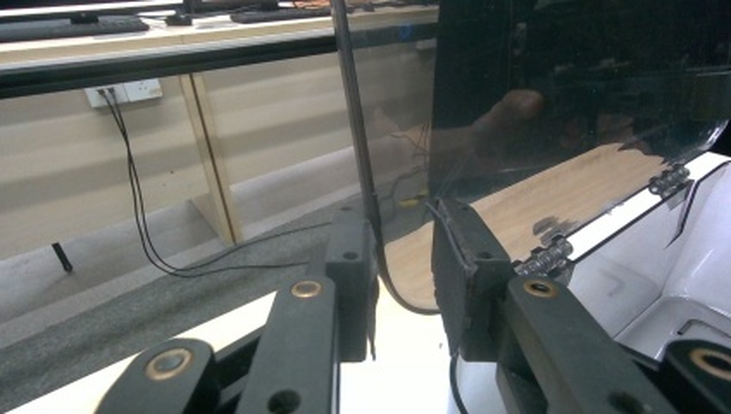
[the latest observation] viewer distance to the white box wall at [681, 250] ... 224 mm
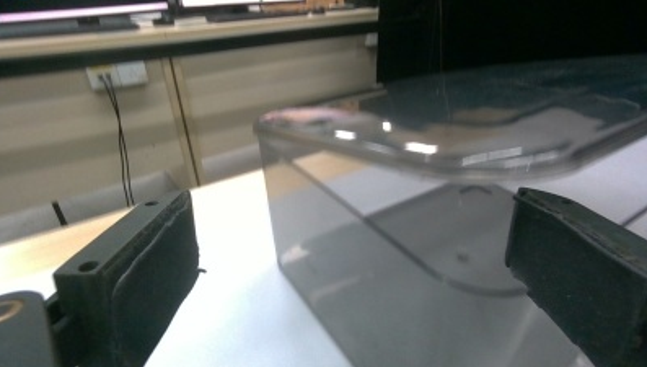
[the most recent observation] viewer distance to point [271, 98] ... 1510 mm
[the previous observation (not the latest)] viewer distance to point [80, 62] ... 651 mm
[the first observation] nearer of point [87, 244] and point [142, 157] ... point [142, 157]
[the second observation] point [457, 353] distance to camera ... 112 mm
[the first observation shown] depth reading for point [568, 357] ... 53 mm
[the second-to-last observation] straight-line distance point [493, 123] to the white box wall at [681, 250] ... 187 mm
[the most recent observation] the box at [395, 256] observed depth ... 118 mm
